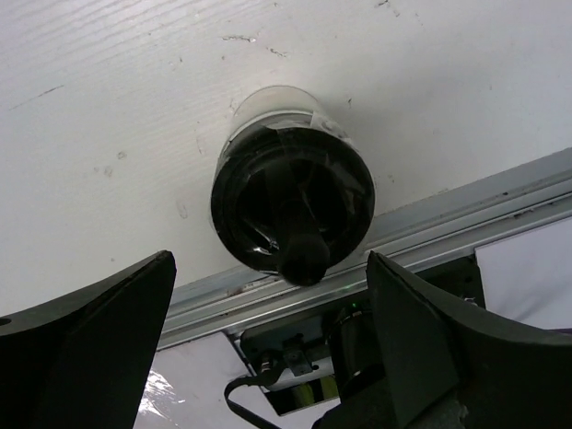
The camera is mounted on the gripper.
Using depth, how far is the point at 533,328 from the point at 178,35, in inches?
about 8.4 in
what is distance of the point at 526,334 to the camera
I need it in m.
about 0.067 m
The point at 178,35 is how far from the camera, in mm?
about 204 mm
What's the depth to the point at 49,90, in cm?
about 21.2 cm
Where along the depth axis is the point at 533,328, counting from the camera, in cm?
about 7.4 cm
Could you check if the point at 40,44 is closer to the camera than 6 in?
no
